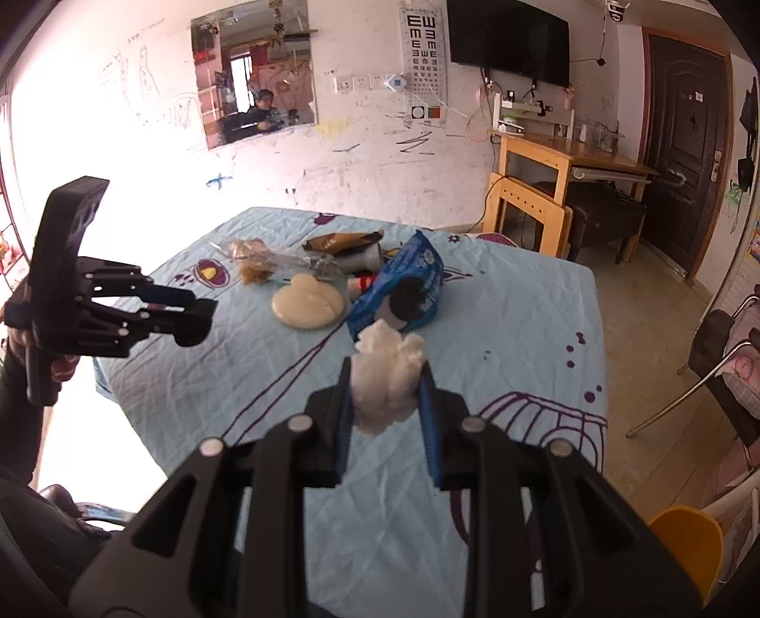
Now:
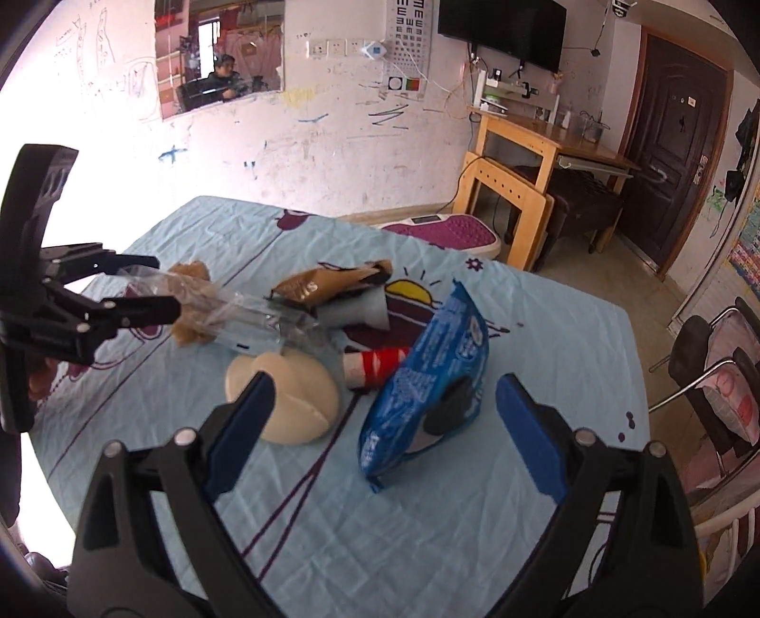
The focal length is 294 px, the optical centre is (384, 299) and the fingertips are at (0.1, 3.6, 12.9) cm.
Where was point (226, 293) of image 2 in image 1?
[277, 250]
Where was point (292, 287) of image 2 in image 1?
[319, 241]
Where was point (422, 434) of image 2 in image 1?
[390, 312]
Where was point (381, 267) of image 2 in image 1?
[378, 233]
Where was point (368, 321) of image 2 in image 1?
[369, 267]
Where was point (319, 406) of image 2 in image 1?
[330, 304]
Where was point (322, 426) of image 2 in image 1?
[331, 316]
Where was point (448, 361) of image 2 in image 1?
[406, 269]
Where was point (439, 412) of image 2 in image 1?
[399, 296]
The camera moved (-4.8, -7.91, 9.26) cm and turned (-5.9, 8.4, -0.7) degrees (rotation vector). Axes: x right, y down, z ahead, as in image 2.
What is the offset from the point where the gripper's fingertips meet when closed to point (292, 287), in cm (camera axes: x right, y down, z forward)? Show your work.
Match in image 1: (319, 241)
Lens distortion: small
Without the rotation = (319, 241) rotated by (5.9, -8.4, 0.7) degrees = (270, 204)
Disparity in y = 204 - 287 = -83 px
Pixels from centre = 204 - 299 = -95 px
Depth = (focal length * move down - pixels from centre * move ahead) / disparity = (294 * (-7.91) - (-95) * 9.26) / (-83) = (-2325.54 - (-879.7)) / (-83) = -1445.84 / (-83) = 17.4 cm
Right of the camera ~ -5.7 cm
Down from the camera ~ -0.7 cm
Offset = (right, down, depth) - fingertips = (-5.7, -0.7, 17.4) - (0.1, 3.6, 12.9) = (-5.8, -4.3, 4.5) cm
Between the fingers? no
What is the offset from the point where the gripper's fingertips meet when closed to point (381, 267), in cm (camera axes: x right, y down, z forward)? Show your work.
Match in image 1: (378, 233)
Lens distortion: small
Without the rotation = (378, 233) rotated by (5.9, -8.4, 0.7) degrees = (335, 199)
Disparity in y = 199 - 267 = -68 px
Pixels from centre = 199 - 299 = -100 px
Depth = (focal length * move down - pixels from centre * move ahead) / disparity = (294 * (-7.91) - (-100) * 9.26) / (-68) = (-2325.54 - (-926)) / (-68) = -1399.54 / (-68) = 20.6 cm
Right of the camera = (x - centre x) * depth / focal length = (381 - 384) * 20.6 / 294 = -0.2 cm
Down from the camera = (y - centre y) * depth / focal length = (267 - 299) * 20.6 / 294 = -2.2 cm
Offset = (right, down, depth) - fingertips = (-0.2, -2.2, 20.6) - (0.1, 3.6, 12.9) = (-0.3, -5.8, 7.7) cm
Between the fingers? no
